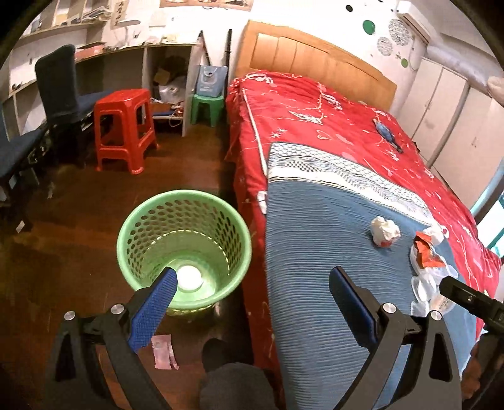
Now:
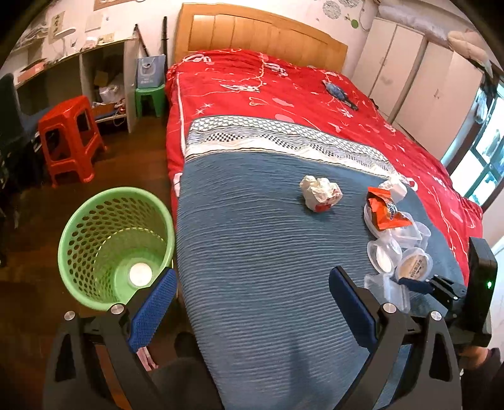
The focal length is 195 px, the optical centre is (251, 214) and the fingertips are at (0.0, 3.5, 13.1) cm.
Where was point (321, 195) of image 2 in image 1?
[388, 234]
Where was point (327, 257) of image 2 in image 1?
[387, 284]
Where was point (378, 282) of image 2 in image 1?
[420, 309]
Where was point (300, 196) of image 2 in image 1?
[368, 232]
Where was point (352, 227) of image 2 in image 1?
[401, 263]
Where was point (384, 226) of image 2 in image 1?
[426, 265]
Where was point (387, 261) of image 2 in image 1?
[424, 294]
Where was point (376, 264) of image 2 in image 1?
[417, 295]
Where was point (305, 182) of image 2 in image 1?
[377, 221]
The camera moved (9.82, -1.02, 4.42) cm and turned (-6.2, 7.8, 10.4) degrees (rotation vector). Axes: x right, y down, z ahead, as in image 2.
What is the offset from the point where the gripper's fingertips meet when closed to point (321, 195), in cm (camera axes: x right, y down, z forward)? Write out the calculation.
Match in image 1: (388, 234)
Lens distortion: too large to triangulate
Depth by eye ≈ 25.8 cm
Right of the camera ≈ 9.8 cm
Down from the camera ≈ -2.7 cm
From the fingertips = (right, down, depth) - fingertips = (9.8, -2.7, 25.8) - (0.0, 3.5, 13.1) = (9.8, -6.2, 12.7) cm
Would closing now pinch that exact spot? no
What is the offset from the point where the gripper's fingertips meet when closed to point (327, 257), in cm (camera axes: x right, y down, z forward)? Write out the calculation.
Match in image 1: (387, 284)
Lens distortion: too large to triangulate
Depth by eye ≈ 23.5 cm
Right of the camera ≈ 9.9 cm
Down from the camera ≈ 5.6 cm
From the fingertips = (right, down, depth) - fingertips = (9.9, 5.6, 23.5) - (0.0, 3.5, 13.1) = (9.9, 2.1, 10.4) cm
Would closing now pinch that exact spot? no
